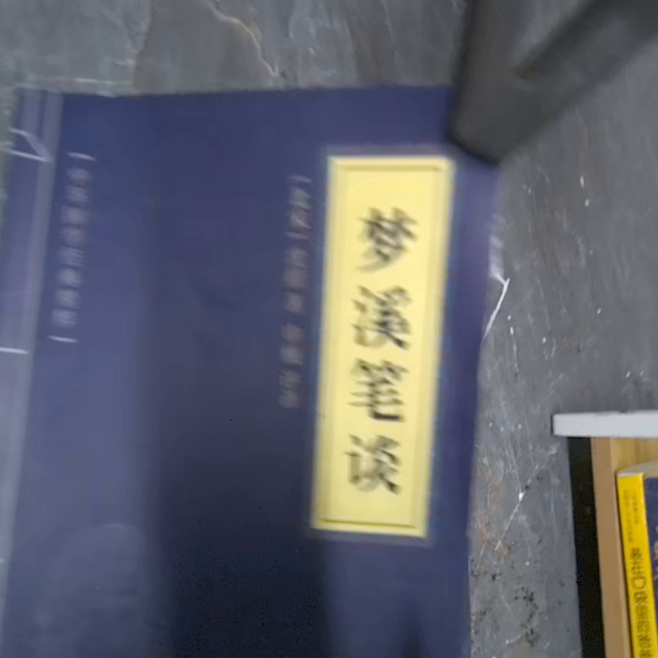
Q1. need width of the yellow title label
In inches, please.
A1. 1.0

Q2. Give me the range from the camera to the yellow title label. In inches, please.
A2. 4.3

